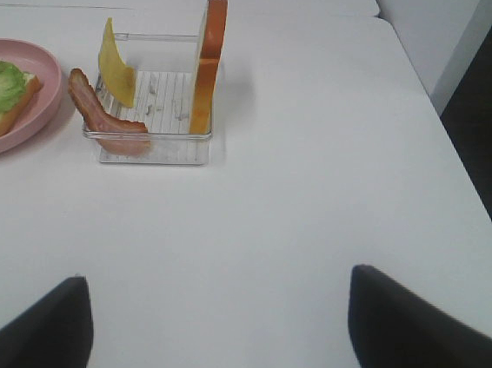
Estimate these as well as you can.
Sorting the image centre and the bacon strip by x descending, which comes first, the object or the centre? The centre
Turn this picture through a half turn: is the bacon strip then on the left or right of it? Right
